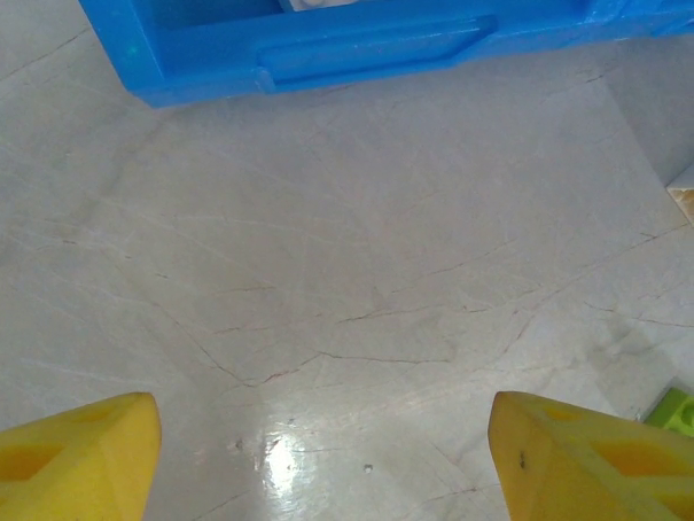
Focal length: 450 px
A person stands in front of the camera, facing it. Which of their hands, left or right, is farther from the blue tray located at <187, 36>? Answer in JSON.
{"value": "left"}
Sideways bump of the lime green lego located at <672, 414> with the gripper: trailing edge is right or left, camera view? Answer in JSON.
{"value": "left"}
With pixel x growing to the right, is the gripper's x-coordinate smaller or larger than the lime green lego located at <672, 414>'s in the camera image? Answer in JSON.
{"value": "smaller"}
